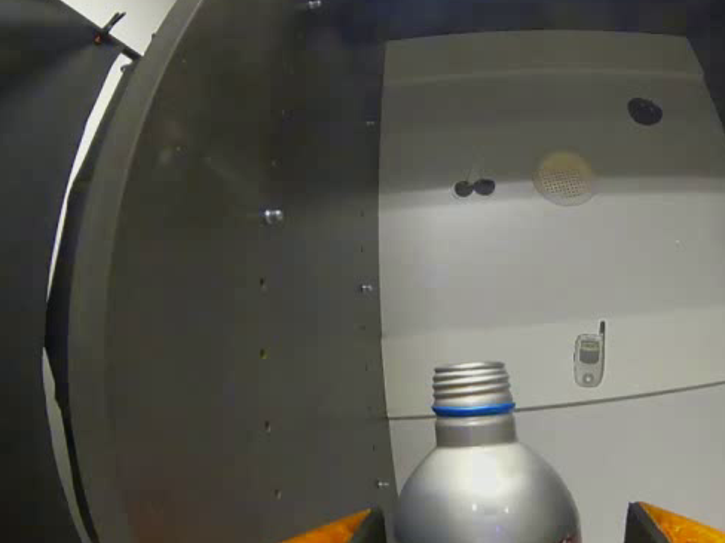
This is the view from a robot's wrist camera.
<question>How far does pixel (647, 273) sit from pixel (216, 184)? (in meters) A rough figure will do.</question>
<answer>about 0.33 meters</answer>
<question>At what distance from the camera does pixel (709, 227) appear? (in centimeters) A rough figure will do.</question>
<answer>about 33 centimeters</answer>
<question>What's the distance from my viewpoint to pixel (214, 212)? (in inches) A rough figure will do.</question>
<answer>about 7 inches</answer>
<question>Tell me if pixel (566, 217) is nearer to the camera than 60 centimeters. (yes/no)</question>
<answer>yes</answer>
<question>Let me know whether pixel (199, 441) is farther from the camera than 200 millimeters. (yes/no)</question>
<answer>no</answer>
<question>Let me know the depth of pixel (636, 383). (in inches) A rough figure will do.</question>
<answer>about 12 inches</answer>
